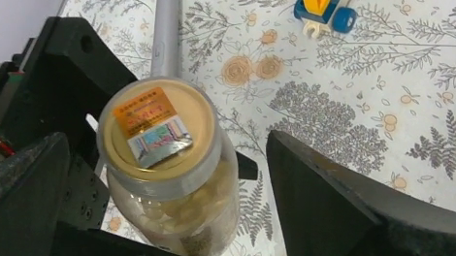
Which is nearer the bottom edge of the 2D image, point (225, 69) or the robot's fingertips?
the robot's fingertips
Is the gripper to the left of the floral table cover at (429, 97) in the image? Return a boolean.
true
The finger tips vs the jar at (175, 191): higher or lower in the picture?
higher
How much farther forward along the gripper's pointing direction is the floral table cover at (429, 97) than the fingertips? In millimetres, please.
around 161 millimetres
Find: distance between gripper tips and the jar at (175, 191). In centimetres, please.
around 2.2 centimetres
